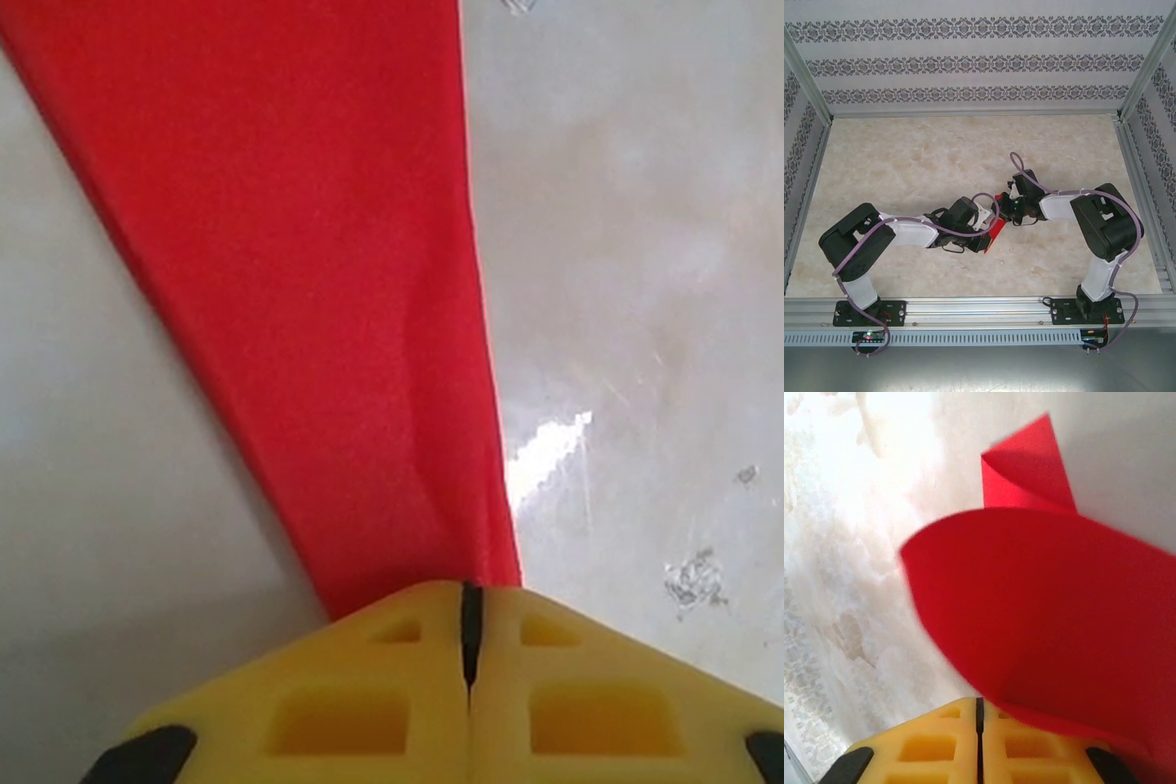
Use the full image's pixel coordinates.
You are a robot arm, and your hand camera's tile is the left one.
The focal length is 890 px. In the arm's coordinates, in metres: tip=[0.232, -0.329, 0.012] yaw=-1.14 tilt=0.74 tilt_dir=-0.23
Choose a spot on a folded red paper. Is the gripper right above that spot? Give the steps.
Folded red paper: pixel (276, 175)
Going straight down, the gripper lands at: (453, 630)
Gap right in the image: about -0.021 m
Gap up in the image: about 0.048 m
Image right, in the arm's axes = (cos(yaw), sin(yaw)) = (cos(-1.14), sin(-1.14)) = (0.418, -0.909)
Image up, in the arm's axes = (-sin(yaw), cos(yaw)) = (0.909, 0.418)
Move = gap right * image right + gap up * image up = -0.021 * (0.418, -0.909) + 0.048 * (0.909, 0.418) = (0.035, 0.039) m
Target = tip + move = (0.232, -0.329) + (0.035, 0.039) = (0.267, -0.290) m
Distance to move = sqrt(0.035^2 + 0.039^2) = 0.052 m
Lined up (within 0.02 m)? 0.052 >= 0.02, so no
